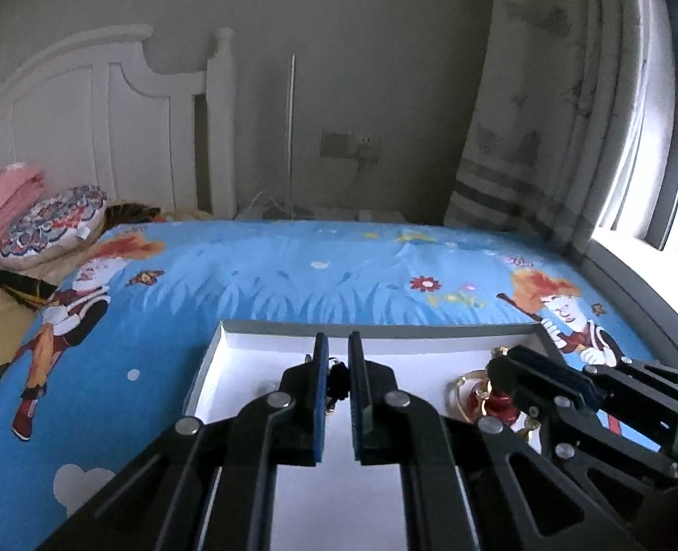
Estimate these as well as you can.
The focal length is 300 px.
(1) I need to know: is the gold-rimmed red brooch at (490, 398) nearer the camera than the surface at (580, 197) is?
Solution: Yes.
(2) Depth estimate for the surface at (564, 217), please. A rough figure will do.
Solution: ~0.46 m.
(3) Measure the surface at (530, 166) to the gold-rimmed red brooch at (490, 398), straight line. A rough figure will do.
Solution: ~0.62 m.
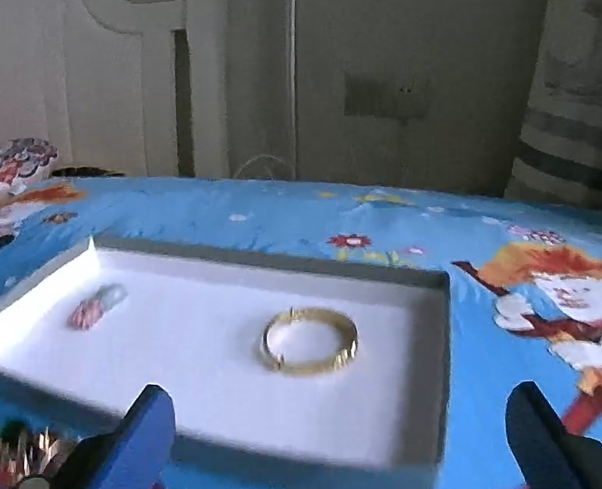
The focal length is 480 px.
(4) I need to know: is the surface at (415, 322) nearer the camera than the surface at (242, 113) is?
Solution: Yes.
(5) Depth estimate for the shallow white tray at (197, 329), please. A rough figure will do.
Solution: ~0.31 m.
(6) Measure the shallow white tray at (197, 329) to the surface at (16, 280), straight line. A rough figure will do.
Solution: ~0.21 m.
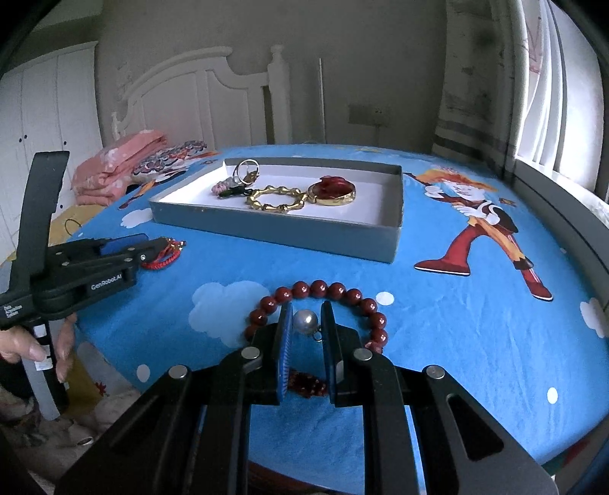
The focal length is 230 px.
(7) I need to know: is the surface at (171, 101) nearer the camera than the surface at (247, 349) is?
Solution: No.
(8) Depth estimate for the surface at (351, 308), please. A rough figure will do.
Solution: ~0.15 m.
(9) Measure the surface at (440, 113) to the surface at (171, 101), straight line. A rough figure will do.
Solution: ~1.38 m.
